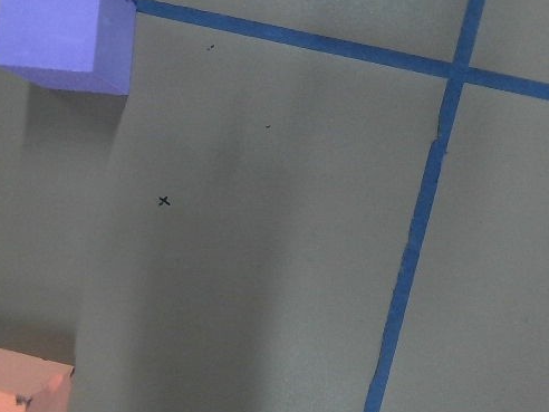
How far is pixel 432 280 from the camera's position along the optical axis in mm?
336

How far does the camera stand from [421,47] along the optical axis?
0.34m

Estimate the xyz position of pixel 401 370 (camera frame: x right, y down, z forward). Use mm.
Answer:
(82, 107, 337)

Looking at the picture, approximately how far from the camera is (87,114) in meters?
0.34

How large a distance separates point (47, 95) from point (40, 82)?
2.5cm

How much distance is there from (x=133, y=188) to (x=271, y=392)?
16.5 cm

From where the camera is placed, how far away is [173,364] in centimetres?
34.3

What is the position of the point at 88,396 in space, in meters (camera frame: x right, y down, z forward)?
(-0.127, 0.131, 0.345)

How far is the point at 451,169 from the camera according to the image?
33.5cm

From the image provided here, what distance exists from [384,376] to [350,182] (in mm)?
128

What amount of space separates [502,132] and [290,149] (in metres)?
0.14

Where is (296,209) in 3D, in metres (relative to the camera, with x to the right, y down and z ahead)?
(0.014, 0.002, 0.339)

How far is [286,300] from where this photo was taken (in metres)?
0.34

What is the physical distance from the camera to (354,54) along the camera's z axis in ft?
1.11

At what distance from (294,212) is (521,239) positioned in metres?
0.14

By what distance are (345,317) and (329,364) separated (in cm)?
3.3

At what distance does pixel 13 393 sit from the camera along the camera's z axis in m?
0.29

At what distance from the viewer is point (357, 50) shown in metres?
0.34
